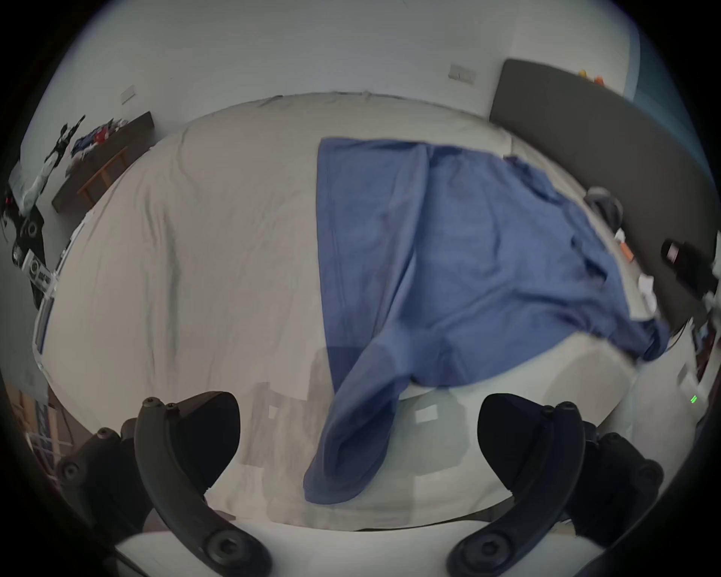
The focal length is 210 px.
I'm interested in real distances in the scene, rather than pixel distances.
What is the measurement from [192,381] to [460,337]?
0.219 metres

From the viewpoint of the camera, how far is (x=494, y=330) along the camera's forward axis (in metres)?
0.161

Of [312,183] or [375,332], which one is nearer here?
[375,332]

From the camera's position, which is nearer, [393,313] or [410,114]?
[393,313]

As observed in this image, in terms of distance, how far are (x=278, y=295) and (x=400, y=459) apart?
159mm

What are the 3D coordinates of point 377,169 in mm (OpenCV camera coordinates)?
(27, -190, 302)

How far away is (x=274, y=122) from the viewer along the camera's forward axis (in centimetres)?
48.0

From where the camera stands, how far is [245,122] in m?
0.516

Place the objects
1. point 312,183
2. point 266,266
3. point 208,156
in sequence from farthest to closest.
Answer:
point 208,156 → point 312,183 → point 266,266

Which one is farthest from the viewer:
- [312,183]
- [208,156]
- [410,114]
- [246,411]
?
[410,114]

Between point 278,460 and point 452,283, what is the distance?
20.2 cm

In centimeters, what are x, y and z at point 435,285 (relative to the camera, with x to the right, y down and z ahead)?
(6.7, -0.4, 18.5)

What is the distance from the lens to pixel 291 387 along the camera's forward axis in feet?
0.443

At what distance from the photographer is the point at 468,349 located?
5.94 inches

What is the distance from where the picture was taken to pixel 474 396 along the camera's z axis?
0.136 m

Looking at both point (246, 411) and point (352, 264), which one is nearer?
point (246, 411)

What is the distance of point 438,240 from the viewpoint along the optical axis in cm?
21.7

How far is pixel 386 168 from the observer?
0.998 feet

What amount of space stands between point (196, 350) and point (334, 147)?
39.2 cm

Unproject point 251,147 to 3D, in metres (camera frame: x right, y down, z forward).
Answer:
(-0.243, -0.314, 0.364)

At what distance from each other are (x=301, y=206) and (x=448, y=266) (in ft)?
0.597

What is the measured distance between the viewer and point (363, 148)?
348 millimetres

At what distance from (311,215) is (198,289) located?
5.74 inches
